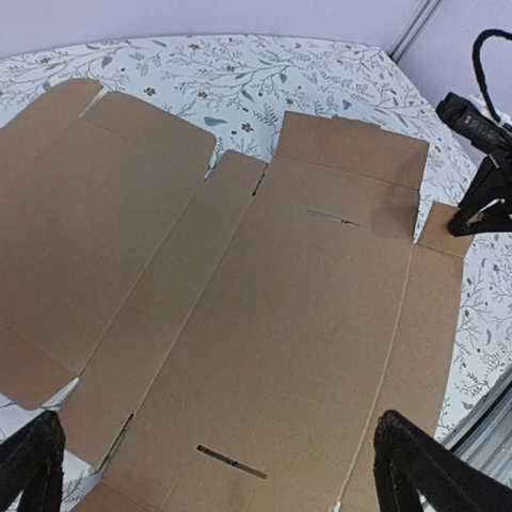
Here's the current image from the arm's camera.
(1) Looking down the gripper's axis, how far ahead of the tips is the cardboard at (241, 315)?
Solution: I'd say 21.0 cm.
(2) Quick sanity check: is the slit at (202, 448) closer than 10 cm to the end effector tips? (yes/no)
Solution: No
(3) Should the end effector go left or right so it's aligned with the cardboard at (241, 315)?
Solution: Right for the cardboard at (241, 315).
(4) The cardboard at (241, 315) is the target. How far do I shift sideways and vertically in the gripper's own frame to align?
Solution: It's 2.0 cm right and 10.3 cm down.
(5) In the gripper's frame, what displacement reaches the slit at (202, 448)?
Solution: You'd move 1.4 cm left, 16.9 cm down and 11.1 cm forward.
